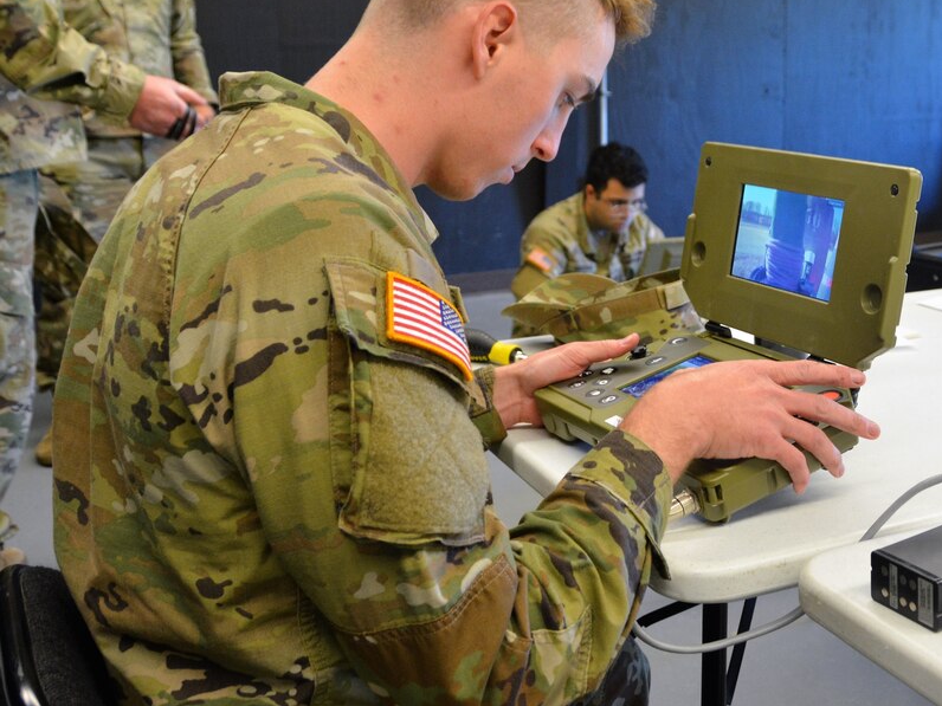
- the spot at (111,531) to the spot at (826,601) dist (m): 0.6
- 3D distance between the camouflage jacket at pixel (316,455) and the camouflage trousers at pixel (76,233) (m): 3.0
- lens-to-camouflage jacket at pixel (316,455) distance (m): 1.3
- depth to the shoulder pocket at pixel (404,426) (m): 1.4
